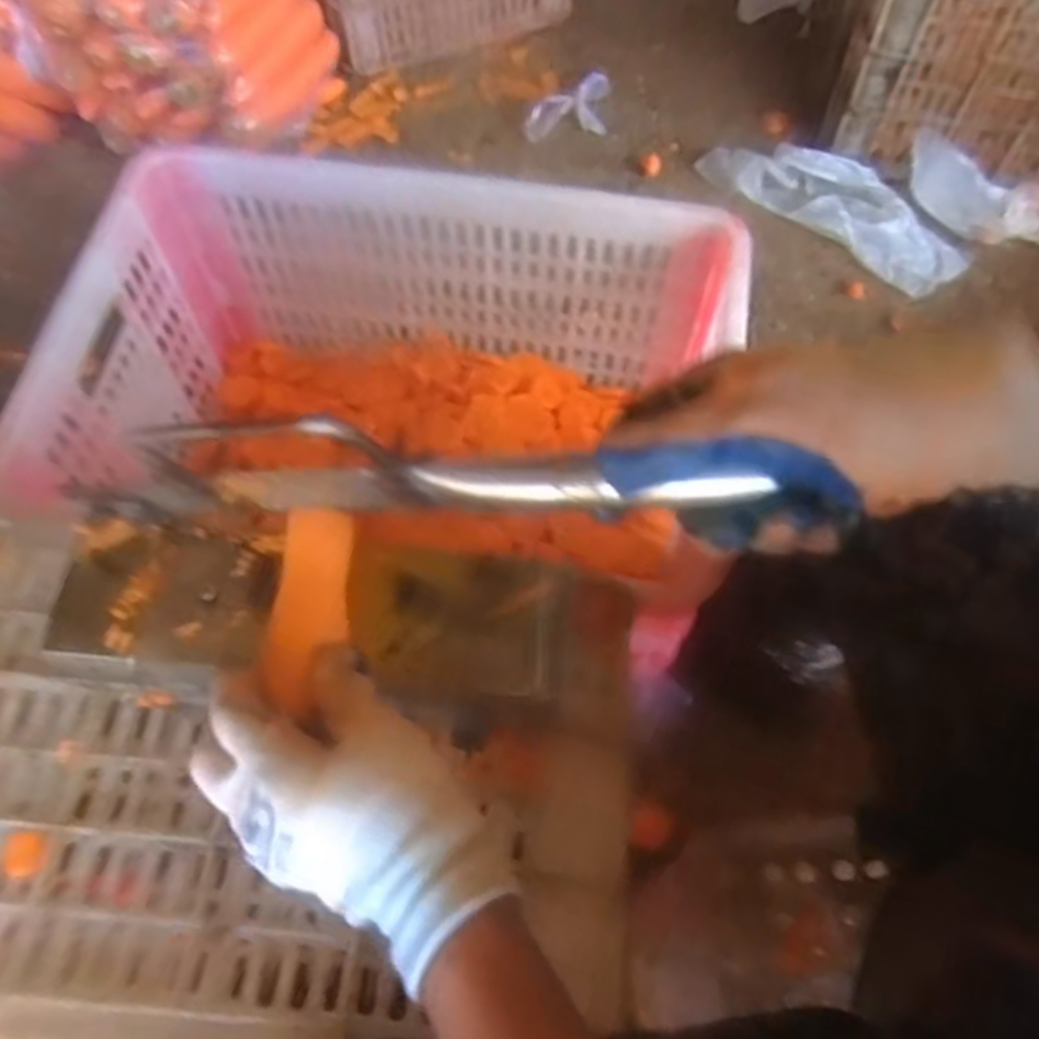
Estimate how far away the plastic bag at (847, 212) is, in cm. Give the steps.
Opposite edges: (719, 147), (952, 282)
Physical size ≈ 34.3 cm
Size in pixels = √((952 − 719)² + (282 − 147)²) = 269 px
Focal length ≈ 920 px
Distance = focal length × physical size ÷ size in pixels = 920 × 34.3 ÷ 269 = 117.3 cm
